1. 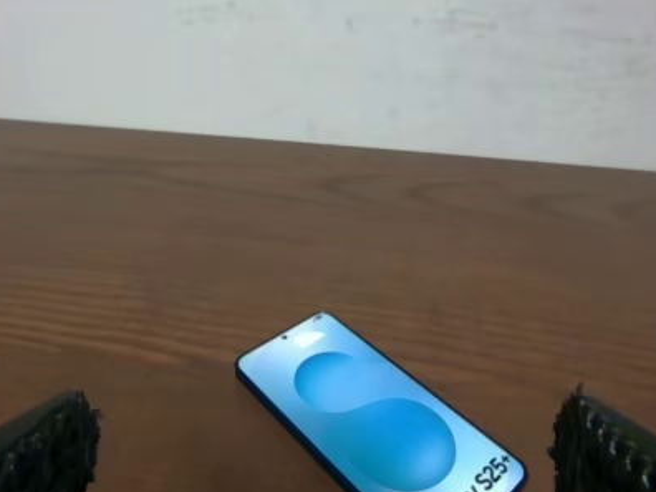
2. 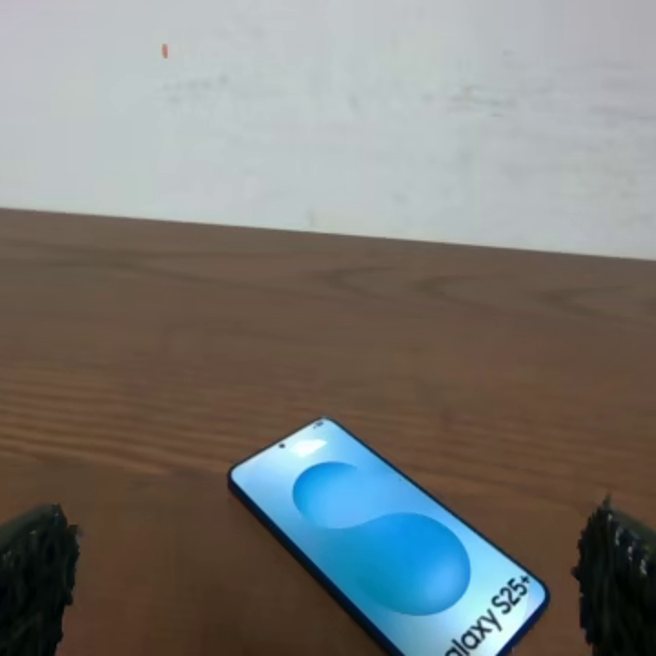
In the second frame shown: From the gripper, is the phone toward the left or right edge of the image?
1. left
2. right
2
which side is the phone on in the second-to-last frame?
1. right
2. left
1
